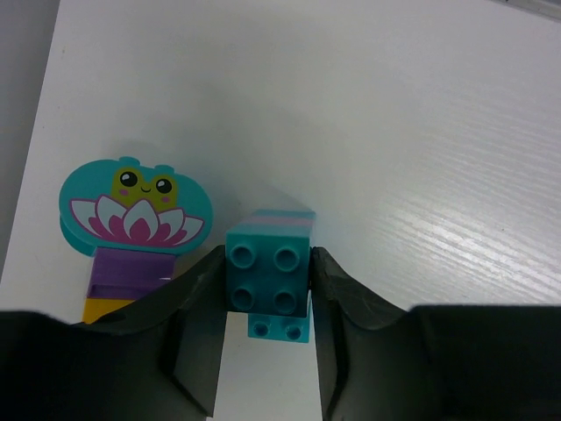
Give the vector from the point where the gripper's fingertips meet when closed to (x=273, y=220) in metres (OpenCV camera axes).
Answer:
(0.002, -0.014, 0.001)

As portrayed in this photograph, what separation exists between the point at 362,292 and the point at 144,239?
0.096 meters

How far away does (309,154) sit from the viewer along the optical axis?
0.572ft

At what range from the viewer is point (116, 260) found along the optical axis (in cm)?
13.6

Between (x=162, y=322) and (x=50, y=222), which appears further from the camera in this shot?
(x=50, y=222)

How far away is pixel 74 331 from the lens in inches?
1.64

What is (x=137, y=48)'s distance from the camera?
184mm

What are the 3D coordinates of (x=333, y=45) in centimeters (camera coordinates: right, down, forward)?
(2.5, -8.2, 16.5)

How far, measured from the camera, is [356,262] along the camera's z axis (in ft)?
0.583

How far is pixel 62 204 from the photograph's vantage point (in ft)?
0.433

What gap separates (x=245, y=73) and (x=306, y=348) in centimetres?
15.1

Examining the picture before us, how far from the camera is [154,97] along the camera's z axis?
0.186 m

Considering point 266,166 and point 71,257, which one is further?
point 71,257

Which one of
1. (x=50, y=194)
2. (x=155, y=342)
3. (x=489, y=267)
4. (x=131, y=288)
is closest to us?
(x=155, y=342)

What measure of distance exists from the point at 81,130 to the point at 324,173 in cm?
14.3

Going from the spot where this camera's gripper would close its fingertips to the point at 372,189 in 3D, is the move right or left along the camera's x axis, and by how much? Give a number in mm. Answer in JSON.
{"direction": "right", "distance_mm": 51}

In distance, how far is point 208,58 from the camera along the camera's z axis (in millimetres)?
177

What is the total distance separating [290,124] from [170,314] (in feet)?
0.403

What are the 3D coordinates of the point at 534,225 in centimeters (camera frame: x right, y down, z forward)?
(11.8, 0.5, 15.9)

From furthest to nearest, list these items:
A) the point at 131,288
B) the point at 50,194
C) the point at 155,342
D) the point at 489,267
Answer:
the point at 50,194 → the point at 489,267 → the point at 131,288 → the point at 155,342

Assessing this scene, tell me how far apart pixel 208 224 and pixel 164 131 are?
65mm

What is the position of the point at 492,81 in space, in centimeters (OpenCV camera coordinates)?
(9.5, -6.1, 15.4)

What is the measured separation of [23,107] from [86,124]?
6.6 cm

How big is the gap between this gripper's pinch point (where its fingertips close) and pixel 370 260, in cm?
5.8

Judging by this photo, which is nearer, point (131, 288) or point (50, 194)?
point (131, 288)

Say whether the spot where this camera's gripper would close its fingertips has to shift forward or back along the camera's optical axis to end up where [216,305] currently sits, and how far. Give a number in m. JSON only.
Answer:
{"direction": "back", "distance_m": 0.032}

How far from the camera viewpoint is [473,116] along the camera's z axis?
0.517 feet
